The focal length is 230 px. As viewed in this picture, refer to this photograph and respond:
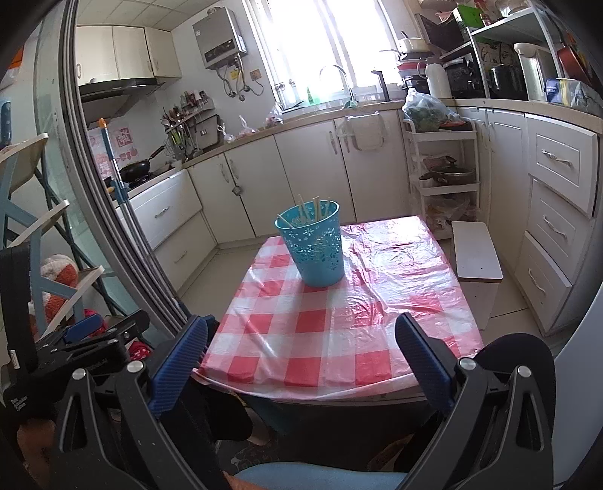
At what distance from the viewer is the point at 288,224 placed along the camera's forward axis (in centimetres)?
50.2

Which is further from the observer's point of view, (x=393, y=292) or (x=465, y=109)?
(x=465, y=109)

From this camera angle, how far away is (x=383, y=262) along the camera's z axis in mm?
517

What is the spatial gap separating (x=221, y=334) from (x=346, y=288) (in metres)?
0.283

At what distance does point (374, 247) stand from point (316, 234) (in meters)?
0.214

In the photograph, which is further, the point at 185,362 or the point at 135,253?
the point at 135,253

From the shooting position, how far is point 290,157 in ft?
4.332

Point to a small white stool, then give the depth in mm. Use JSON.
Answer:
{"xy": [477, 260], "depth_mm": 617}

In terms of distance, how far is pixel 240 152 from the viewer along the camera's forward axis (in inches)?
53.19

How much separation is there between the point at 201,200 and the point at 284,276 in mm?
1330

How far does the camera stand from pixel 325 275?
48.8cm

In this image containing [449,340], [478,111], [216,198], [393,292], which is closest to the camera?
[449,340]

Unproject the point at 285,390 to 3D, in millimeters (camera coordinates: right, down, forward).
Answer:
(-25, 215, 316)

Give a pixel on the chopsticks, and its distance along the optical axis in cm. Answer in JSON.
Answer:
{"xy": [316, 208], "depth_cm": 50.6}

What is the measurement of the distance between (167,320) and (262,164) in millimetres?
1105

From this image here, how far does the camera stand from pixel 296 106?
161.9 centimetres

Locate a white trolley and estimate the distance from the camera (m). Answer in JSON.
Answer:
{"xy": [445, 177], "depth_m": 0.951}

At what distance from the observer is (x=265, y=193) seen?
1486 millimetres

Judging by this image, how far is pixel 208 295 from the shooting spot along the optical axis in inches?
53.65

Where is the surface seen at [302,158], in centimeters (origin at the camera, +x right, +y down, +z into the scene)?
(0.6, -56.1, 130.7)
